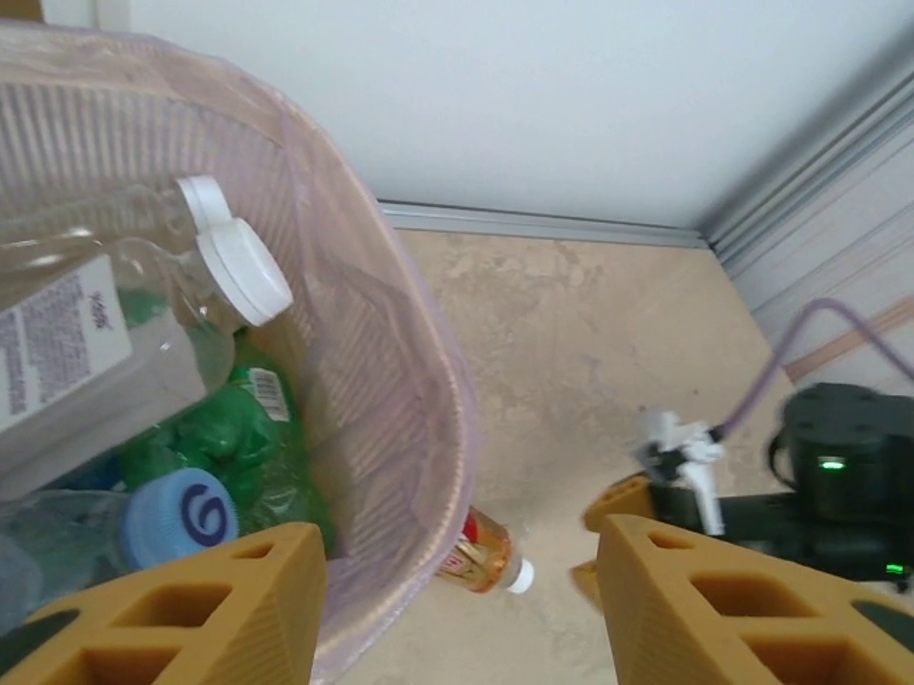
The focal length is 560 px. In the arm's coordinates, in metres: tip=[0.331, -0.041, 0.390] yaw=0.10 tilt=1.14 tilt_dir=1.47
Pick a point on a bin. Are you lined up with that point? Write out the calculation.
Bin: at (103, 110)
Where the gripper would land if it went straight down: (344, 618)
Gap right in the image ≈ -0.126 m
Gap up in the image ≈ 0.188 m
Image right, in the arm's axes = (cos(yaw), sin(yaw)) = (cos(0.10), sin(0.10)) = (0.995, 0.100)
Image up, in the arm's axes = (-sin(yaw), cos(yaw)) = (-0.100, 0.995)
Move = gap right × image right + gap up × image up = -0.126 × (0.995, 0.100) + 0.188 × (-0.100, 0.995) = (-0.144, 0.174) m
New position = tip + move = (0.331, -0.041) + (-0.144, 0.174) = (0.187, 0.133) m
Length of the move = √((-0.144)² + 0.174²) = 0.226 m
Lined up (within 0.02 m)? 0.226 ≥ 0.02, so no
